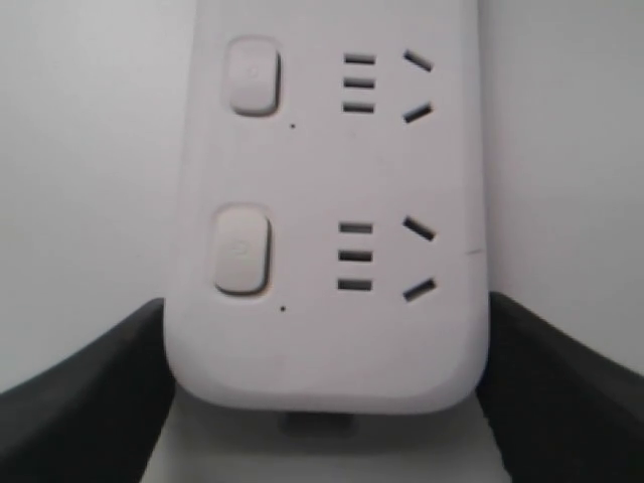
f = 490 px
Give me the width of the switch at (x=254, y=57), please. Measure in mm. 12 mm
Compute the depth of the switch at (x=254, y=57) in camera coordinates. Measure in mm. 116 mm
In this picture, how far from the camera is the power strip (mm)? 102 mm
